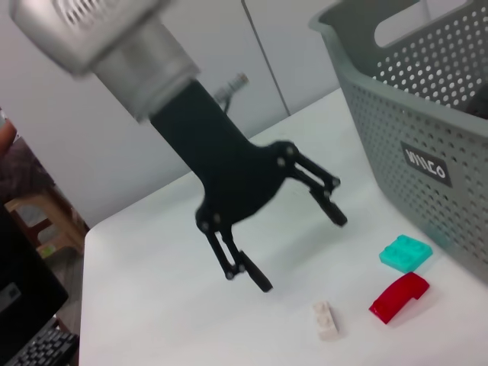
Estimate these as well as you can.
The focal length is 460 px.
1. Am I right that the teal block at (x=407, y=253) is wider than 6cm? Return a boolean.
false
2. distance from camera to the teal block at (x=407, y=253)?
39cm
